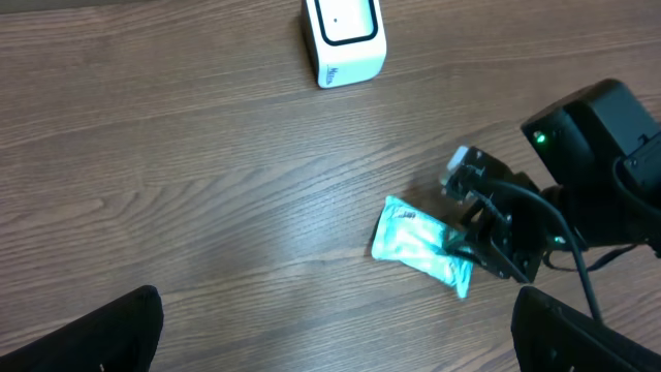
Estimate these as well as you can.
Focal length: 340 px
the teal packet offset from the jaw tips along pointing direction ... 281mm
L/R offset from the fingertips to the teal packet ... right: 100mm
